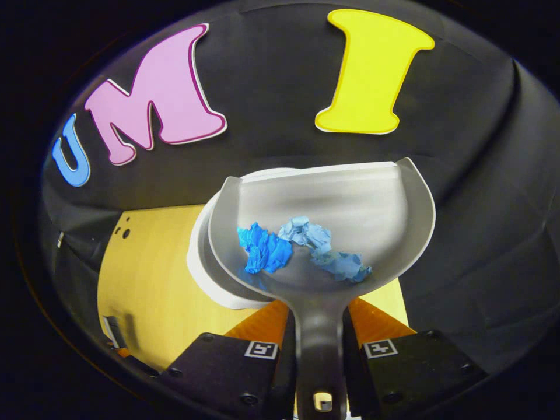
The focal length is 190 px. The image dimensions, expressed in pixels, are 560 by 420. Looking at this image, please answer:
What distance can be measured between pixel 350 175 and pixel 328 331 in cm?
14.8

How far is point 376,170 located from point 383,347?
0.162 metres

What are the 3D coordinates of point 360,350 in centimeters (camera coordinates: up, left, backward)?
(-7.2, -3.2, -5.5)

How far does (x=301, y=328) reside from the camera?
0.293 ft

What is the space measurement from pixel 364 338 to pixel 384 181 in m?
0.150

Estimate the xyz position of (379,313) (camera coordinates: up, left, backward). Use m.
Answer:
(-0.073, -0.058, -0.086)

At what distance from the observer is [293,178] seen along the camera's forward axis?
181mm

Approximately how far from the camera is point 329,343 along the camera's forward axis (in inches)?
2.97

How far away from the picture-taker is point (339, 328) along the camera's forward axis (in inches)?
3.32

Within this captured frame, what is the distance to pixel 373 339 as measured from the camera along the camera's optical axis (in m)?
0.062

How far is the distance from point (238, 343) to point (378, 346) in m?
0.063

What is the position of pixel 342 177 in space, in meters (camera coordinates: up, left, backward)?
(0.036, -0.058, -0.166)

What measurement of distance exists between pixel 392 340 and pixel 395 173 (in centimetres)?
16.0

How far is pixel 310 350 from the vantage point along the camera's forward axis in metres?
0.074

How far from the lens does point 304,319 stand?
0.317 feet

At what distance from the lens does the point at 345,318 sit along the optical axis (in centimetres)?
9.0

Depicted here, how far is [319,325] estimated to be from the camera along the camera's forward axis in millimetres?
90

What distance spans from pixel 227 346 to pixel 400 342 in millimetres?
77
